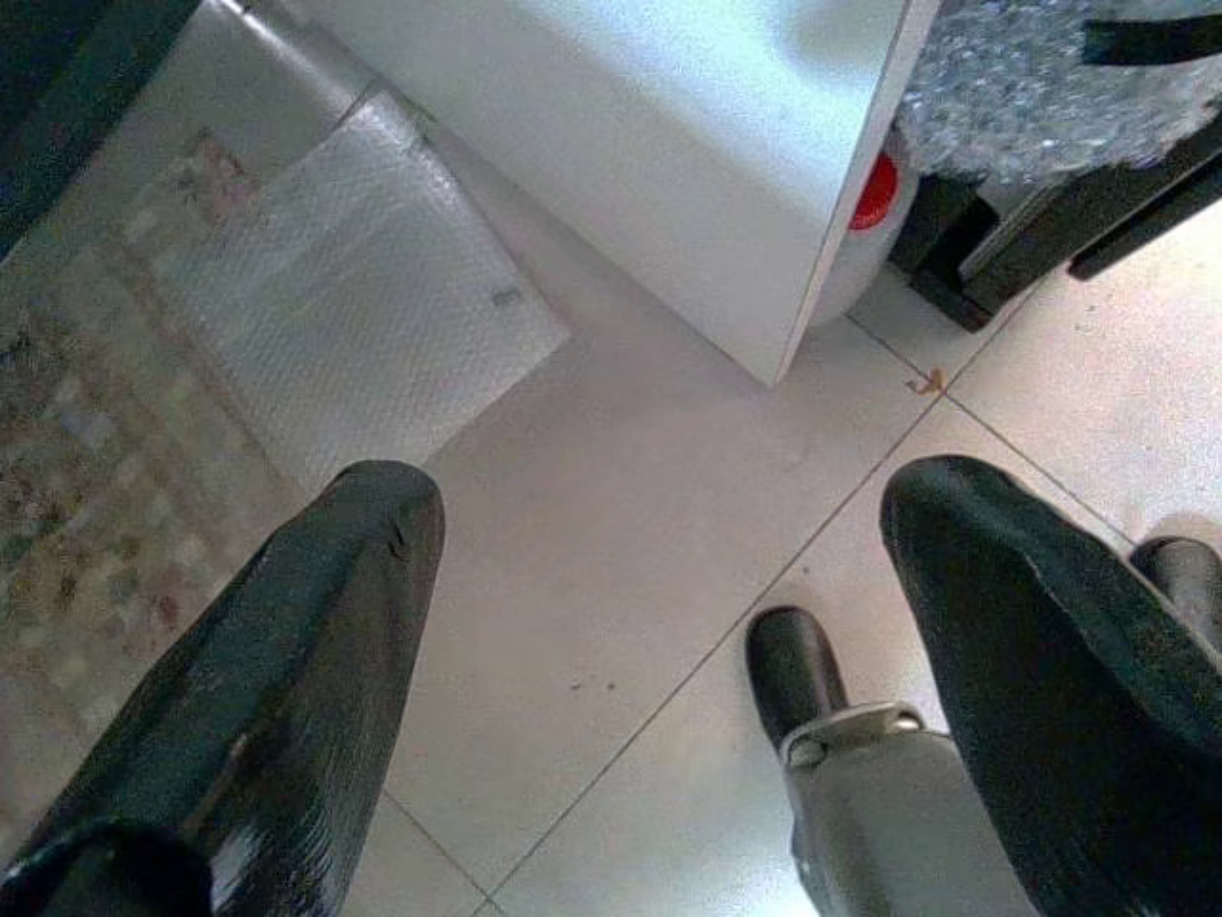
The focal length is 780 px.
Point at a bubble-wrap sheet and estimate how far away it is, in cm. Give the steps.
Location: (358, 304)
Endpoints: (237, 400), (480, 217)
Size in pixels = sqrt((480 - 237)^2 + (400 - 217)^2) = 304 px
Actual size ≈ 28.4 cm
Distance = focal length * actual size / size in pixels = 780 * 28.4 / 304 = 72.9 cm
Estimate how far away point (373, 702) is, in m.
0.078
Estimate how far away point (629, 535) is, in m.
0.660
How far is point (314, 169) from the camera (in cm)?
72.7
